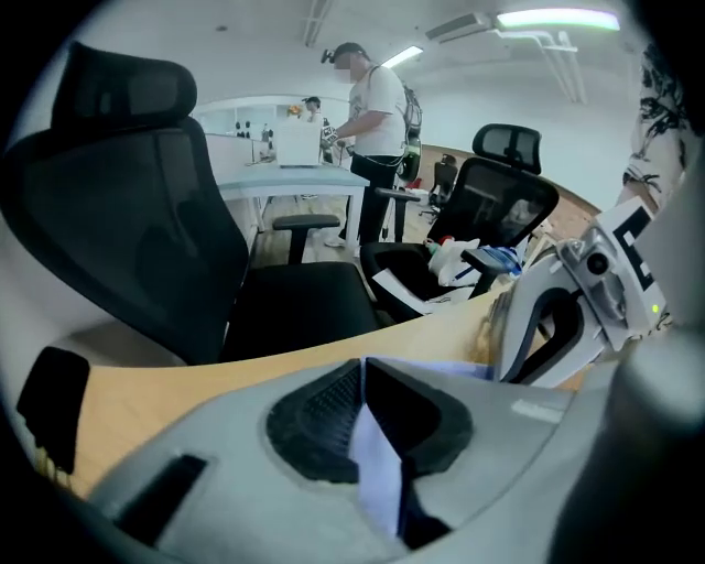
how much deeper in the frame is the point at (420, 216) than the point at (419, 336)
283.9 centimetres

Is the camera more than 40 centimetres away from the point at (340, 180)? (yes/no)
Yes

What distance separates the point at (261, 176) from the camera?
61.4 centimetres

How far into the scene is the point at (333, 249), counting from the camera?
169.7 centimetres

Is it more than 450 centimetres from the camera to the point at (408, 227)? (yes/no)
No

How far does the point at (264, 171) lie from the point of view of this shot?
74.8 centimetres

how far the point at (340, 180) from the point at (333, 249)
103.4 centimetres

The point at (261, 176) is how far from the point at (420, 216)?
295.0 centimetres

